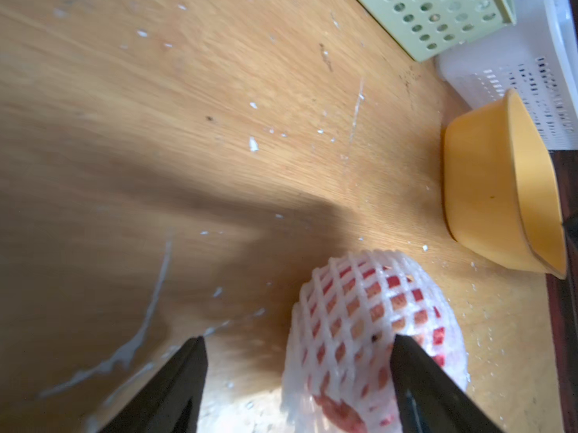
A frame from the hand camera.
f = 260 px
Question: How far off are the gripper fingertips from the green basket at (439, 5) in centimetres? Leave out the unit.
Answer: 25

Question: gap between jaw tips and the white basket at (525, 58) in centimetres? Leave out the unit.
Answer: 31

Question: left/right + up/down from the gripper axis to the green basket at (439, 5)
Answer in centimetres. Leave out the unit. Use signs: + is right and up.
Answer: (11, 12)

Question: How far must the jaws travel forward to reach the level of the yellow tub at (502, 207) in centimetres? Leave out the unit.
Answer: 14

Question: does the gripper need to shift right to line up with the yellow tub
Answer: Yes.

